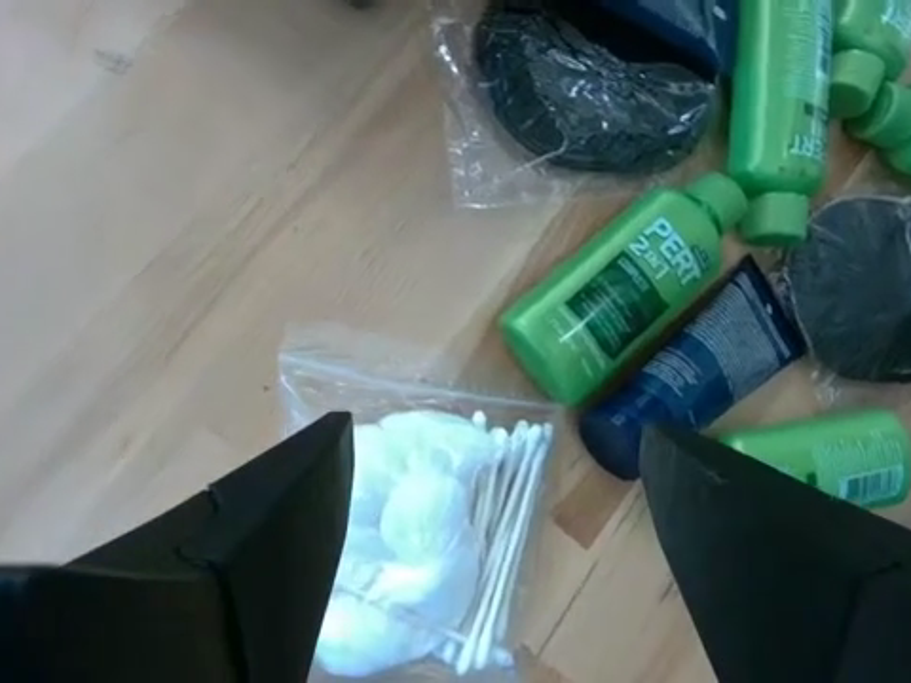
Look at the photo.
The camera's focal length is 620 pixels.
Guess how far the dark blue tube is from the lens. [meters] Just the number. 0.208
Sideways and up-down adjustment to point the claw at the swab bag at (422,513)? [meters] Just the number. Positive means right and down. (-0.016, +0.048)
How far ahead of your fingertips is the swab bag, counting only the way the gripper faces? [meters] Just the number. 0.051
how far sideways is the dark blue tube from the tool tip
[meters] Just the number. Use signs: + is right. +0.075
